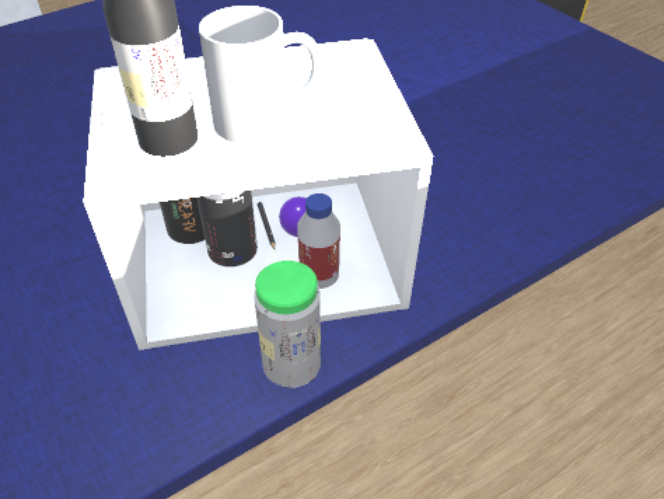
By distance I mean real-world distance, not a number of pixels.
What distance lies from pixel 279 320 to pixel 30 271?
412 mm

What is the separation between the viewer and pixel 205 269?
31.76 inches

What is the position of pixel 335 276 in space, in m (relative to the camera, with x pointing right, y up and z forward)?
(0.004, -0.034, 0.786)

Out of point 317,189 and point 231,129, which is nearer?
point 231,129

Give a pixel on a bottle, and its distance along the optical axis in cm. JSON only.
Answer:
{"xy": [320, 238], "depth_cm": 72.6}

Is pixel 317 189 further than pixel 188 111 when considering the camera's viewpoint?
Yes

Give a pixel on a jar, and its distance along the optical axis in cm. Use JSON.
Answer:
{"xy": [289, 323], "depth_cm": 60.7}

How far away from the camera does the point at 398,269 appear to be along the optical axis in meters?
0.758

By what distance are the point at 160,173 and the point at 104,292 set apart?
0.878 ft

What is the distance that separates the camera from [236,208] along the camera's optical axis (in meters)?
0.740

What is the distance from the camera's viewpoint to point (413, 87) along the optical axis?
1.135 meters

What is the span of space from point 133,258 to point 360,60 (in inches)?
13.77

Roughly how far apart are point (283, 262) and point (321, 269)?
135 millimetres

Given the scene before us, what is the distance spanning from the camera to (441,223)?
0.888 metres

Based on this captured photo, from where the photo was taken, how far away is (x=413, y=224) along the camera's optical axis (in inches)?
26.65

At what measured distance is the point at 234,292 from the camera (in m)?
0.780

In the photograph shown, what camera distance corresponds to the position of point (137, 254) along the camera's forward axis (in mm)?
761

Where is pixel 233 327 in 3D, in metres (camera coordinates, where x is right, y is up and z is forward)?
(-0.118, -0.093, 0.742)

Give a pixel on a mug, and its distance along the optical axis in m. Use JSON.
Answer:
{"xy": [251, 72], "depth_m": 0.575}

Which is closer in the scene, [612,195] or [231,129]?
[231,129]
